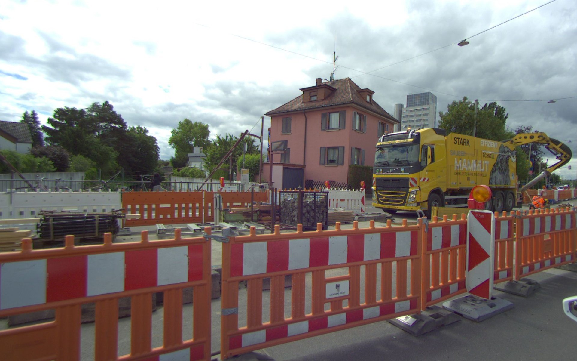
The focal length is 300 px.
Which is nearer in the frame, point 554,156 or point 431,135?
point 431,135

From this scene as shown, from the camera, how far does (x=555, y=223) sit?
5198mm

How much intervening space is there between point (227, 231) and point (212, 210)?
1413mm

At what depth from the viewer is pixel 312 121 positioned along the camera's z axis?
26442 mm

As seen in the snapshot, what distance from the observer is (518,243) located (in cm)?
453

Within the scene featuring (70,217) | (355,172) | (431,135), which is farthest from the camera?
(355,172)

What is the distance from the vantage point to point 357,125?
2591cm

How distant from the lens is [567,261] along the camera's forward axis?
544 cm

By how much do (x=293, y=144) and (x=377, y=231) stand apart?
69.1ft

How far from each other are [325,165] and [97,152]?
5045 cm

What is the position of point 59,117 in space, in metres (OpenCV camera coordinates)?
(-44.34, -12.10, 56.89)

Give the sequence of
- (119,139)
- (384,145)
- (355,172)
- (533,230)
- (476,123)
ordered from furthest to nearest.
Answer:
(119,139)
(476,123)
(355,172)
(384,145)
(533,230)

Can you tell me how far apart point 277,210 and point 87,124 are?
67199mm

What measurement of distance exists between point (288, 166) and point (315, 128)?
4599mm

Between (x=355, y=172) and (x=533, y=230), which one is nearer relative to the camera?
(x=533, y=230)

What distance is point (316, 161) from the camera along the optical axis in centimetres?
2619

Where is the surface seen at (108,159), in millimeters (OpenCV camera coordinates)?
(-38226, -4638, 61914)

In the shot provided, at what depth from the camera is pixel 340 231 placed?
7.17 metres

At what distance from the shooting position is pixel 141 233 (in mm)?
6504

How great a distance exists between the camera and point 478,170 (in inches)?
578

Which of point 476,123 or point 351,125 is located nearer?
point 351,125

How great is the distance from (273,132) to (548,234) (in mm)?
25786

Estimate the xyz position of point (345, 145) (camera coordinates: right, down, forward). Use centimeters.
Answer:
(448, -291, 2426)
